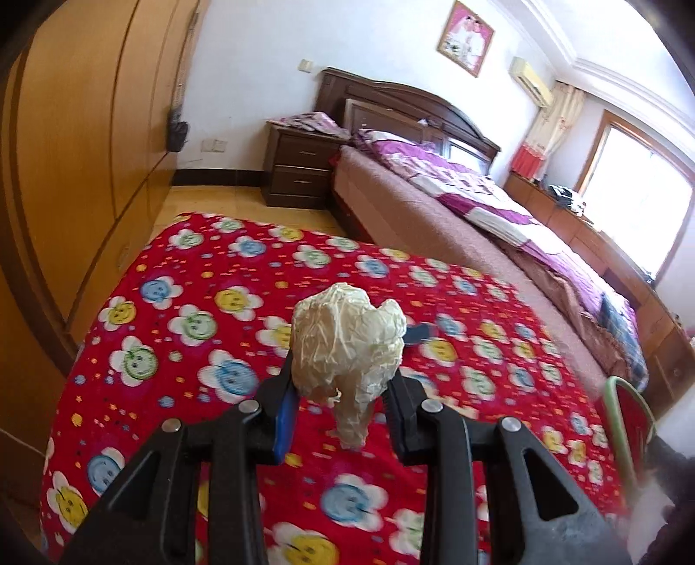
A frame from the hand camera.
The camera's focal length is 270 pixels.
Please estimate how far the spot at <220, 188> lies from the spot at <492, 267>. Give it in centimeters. Approx. 171.0 centimeters.
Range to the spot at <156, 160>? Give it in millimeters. Approx. 892 millimeters.
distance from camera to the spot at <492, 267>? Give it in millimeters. Approx. 771 millimeters.
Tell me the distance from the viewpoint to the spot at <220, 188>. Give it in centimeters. Approx. 162.9 centimeters.
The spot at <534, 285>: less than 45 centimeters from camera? No.
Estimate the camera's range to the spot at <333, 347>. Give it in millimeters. Approx. 84 millimeters.
